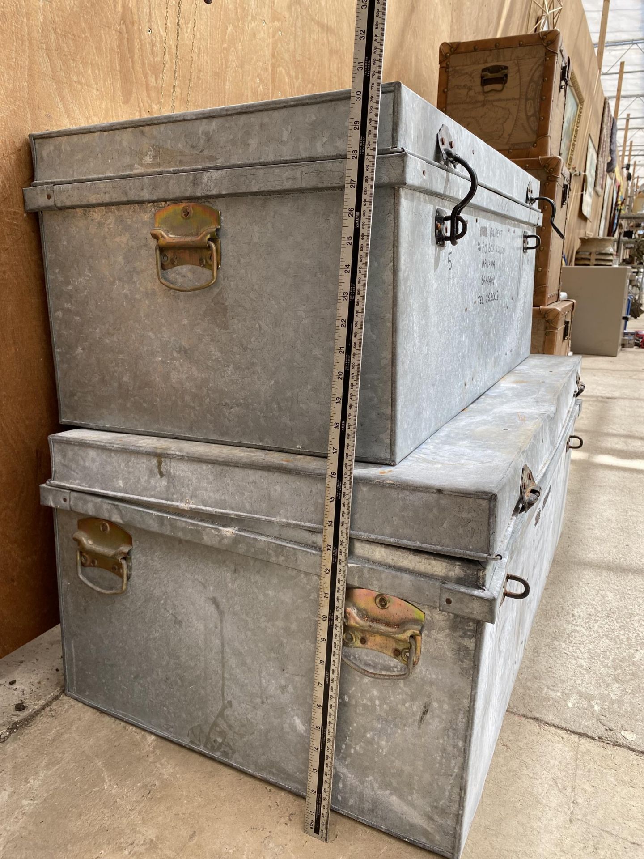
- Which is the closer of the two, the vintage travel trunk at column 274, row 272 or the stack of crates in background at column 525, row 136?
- The vintage travel trunk, by the look of it.
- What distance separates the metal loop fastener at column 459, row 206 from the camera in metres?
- About 0.986 meters from the camera.
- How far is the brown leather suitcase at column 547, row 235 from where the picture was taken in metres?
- Around 1.951 meters.
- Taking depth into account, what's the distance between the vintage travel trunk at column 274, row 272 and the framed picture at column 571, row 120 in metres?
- Approximately 2.621 meters.
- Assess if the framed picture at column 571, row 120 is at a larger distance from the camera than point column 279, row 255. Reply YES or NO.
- YES
